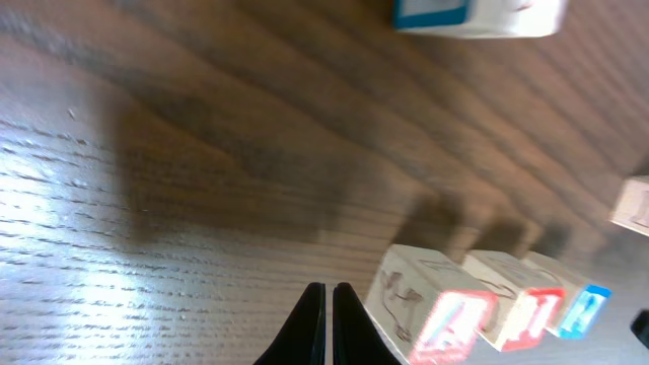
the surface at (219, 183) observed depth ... 9.2 centimeters.
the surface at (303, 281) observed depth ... 11.7 centimeters.
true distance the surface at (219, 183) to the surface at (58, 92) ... 4.0 centimeters.
